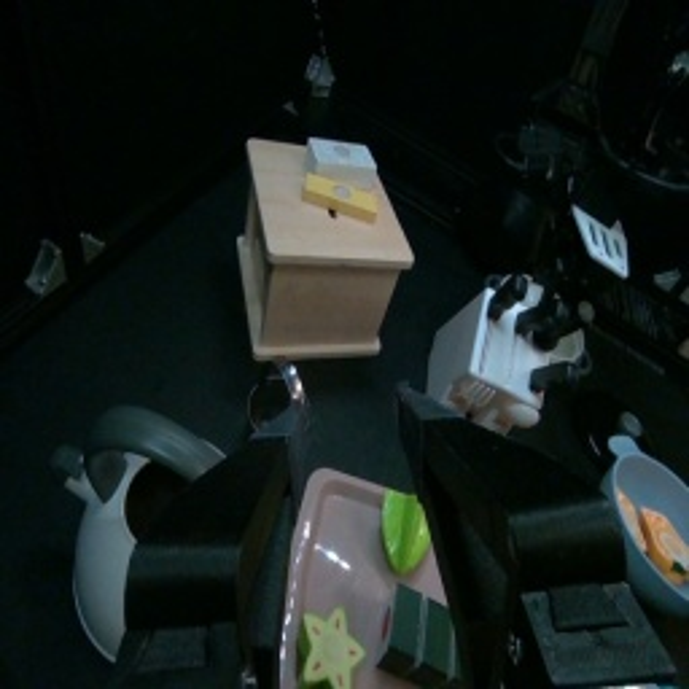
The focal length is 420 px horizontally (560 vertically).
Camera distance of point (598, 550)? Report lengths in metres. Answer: ~0.070 m
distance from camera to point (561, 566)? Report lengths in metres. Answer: ~0.070 m
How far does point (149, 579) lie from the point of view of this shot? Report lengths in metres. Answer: ~0.069 m
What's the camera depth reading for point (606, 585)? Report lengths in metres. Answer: ~0.070 m
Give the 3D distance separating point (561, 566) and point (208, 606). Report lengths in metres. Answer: ~0.059 m
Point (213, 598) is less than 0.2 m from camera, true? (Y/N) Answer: Y
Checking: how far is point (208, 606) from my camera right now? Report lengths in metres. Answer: ~0.068 m
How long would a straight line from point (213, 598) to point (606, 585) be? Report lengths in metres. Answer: ~0.066 m
